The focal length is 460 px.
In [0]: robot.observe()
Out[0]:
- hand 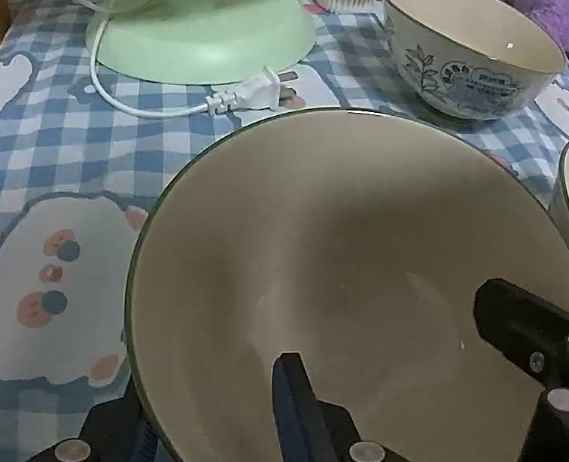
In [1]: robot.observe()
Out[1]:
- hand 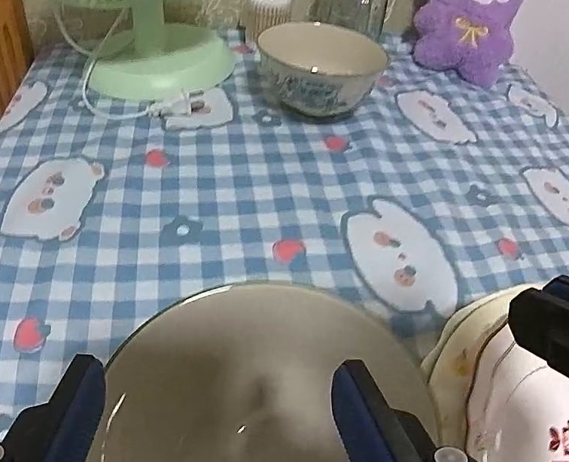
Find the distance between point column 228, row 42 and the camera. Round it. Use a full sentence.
From the lens, point column 228, row 42 is about 0.55 meters away.
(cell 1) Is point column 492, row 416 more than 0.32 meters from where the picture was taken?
no
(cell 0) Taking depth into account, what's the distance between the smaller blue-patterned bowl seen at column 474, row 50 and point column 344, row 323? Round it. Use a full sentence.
The straight-line distance between the smaller blue-patterned bowl seen at column 474, row 50 and point column 344, row 323 is 0.16 meters.
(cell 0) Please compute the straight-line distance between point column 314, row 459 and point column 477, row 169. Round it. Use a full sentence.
The segment joining point column 314, row 459 and point column 477, row 169 has a length of 0.11 meters.
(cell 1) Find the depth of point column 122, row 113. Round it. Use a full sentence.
Along the camera's viewing axis, point column 122, row 113 is 0.42 meters out.
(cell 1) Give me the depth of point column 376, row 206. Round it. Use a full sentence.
Point column 376, row 206 has a depth from the camera of 0.36 meters.
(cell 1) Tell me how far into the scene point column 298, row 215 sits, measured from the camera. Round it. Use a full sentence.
The range from the camera to point column 298, row 215 is 0.35 meters.
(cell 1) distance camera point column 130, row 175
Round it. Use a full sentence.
From the lens, point column 130, row 175 is about 0.35 meters away.
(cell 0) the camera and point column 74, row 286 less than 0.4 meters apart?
yes
